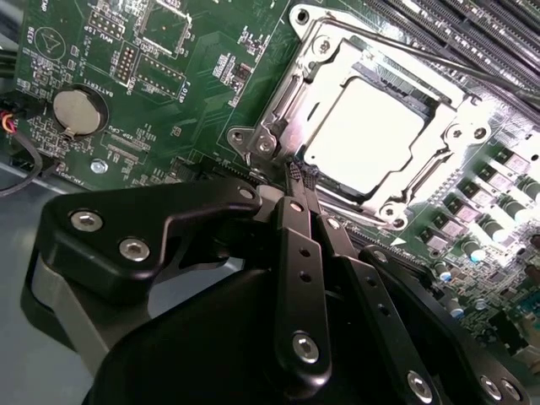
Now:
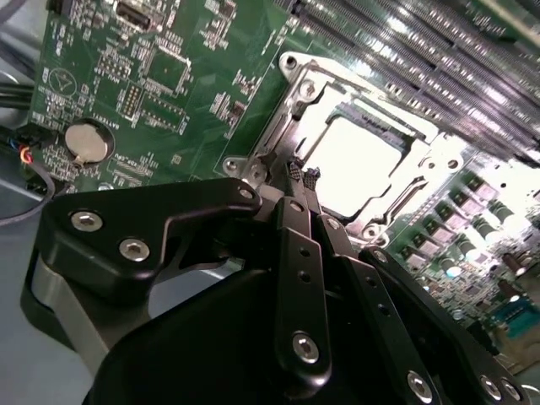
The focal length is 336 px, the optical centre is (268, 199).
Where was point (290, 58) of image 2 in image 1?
[302, 12]
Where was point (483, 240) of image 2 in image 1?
[512, 219]
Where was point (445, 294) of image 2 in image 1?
[467, 281]
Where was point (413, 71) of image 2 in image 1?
[438, 25]
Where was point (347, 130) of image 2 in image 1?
[364, 93]
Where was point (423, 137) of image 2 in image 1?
[449, 101]
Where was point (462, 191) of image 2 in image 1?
[490, 165]
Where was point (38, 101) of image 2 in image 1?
[23, 66]
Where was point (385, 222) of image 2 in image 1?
[404, 200]
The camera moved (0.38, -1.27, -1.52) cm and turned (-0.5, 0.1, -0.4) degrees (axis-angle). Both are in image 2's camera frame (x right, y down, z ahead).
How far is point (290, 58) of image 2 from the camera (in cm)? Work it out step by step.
Same point in image 1: (302, 12)
Lens distortion: small
Without the rotation = (302, 12) rotated by (0.5, -0.1, 0.4) degrees = (303, 8)
Disparity in y = 8 - 58 = -50 px
Pixels from centre = 8 - 199 = -191 px
Depth = (focal length * move down - pixels from centre * move ahead) / disparity = (336 * (-1.27) - (-191) * (-1.52)) / (-50) = (-426.72 - 290.32) / (-50) = -717.04 / (-50) = 14.3 cm
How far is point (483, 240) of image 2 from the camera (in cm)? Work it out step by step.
Same point in image 1: (512, 219)
Lens distortion: small
Without the rotation = (512, 219) rotated by (0.5, -0.1, 0.4) degrees = (511, 218)
Disparity in x = 511 - 483 = 28 px
Pixels from centre = 511 - 268 = 243 px
Depth = (focal length * move right - pixels from centre * move ahead) / disparity = (336 * 0.38 - 243 * (-1.52)) / 28 = (127.68 - (-369.36)) / 28 = 497.04 / 28 = 17.8 cm
